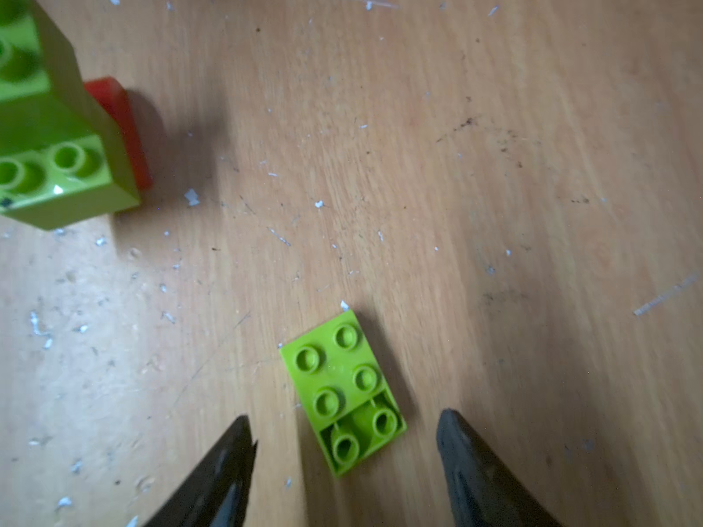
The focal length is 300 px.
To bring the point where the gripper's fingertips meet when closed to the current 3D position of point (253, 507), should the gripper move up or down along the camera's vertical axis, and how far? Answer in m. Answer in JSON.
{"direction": "down", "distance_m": 0.040}

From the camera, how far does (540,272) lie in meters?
0.16

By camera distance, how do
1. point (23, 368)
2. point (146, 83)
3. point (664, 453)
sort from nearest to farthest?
point (23, 368), point (146, 83), point (664, 453)

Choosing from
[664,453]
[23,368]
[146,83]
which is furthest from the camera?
[664,453]

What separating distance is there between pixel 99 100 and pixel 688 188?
0.32 m

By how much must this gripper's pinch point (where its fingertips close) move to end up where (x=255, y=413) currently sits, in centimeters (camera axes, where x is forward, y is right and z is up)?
(2.6, -3.7, -0.8)

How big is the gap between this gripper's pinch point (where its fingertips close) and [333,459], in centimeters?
2.2

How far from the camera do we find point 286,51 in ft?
0.50

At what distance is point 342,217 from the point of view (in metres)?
0.14

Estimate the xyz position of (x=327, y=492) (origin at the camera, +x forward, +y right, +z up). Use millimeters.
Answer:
(122, -10, -88)

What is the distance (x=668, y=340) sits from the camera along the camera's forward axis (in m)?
0.17

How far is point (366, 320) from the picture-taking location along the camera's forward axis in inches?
5.41

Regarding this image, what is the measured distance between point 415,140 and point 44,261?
177 millimetres

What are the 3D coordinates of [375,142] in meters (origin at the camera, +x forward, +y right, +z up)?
(0.155, 0.012, 0.059)

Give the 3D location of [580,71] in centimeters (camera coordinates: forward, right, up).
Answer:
(19.3, 14.5, 11.4)

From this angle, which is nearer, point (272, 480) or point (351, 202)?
point (272, 480)

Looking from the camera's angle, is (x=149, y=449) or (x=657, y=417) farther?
(x=657, y=417)

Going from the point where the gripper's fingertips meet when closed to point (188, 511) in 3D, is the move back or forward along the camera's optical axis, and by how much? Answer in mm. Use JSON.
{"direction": "back", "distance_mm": 35}

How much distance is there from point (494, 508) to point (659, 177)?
8.90 inches

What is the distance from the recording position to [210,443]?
0.383 feet

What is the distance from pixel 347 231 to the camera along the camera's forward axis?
0.14 meters

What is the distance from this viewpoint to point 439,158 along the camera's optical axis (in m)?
0.16

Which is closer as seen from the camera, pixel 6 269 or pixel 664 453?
pixel 6 269

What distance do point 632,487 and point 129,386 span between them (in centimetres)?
23.5

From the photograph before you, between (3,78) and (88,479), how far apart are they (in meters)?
0.12

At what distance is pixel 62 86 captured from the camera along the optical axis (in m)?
0.08

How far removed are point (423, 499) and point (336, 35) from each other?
21.8 centimetres
